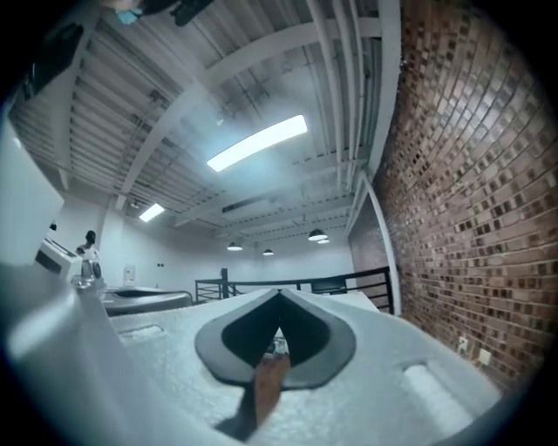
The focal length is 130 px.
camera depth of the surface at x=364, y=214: 298.7 cm
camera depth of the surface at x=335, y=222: 557.5 cm
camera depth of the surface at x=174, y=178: 221.1 cm
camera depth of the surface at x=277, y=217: 441.4 cm
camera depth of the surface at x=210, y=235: 526.3 cm
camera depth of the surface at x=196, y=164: 201.5 cm
